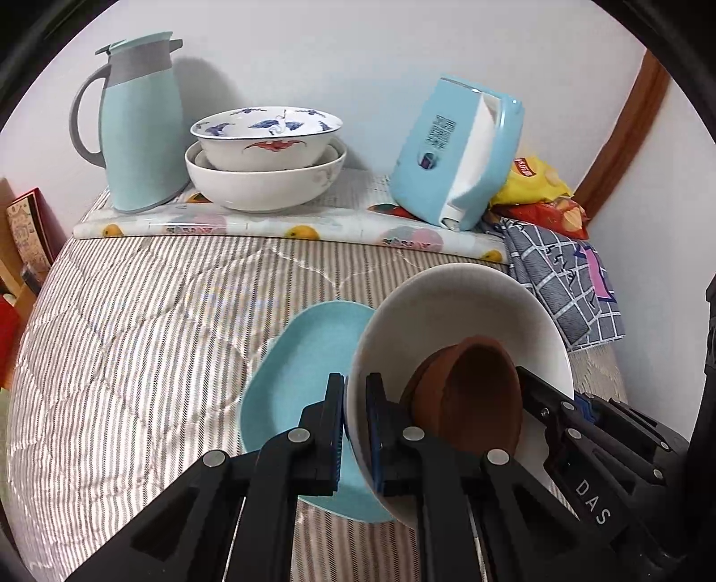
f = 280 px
(1) Has the spot at [479, 258] got more than 7in of space between it and the camera? Yes or no?
Solution: Yes.
(2) What distance is the spot at [266, 374] from the camera at?
Solution: Around 6.8in.
(3) Is the spot at [365, 444] more than 7.6in from where the picture was taken? Yes or no?
Solution: No.
(4) distance from camera to the spot at [510, 393]?
Solution: Around 4.7in.
(5) how far is the spot at [510, 393] from the spot at [337, 364] in real life
Solution: Around 4.9in.
(6) What's the distance between the spot at [338, 498] and the spot at [266, 374]?
Solution: Around 3.8in.
(7) Need depth of the spot at [328, 120] from the camera.
Solution: Around 11.4in.
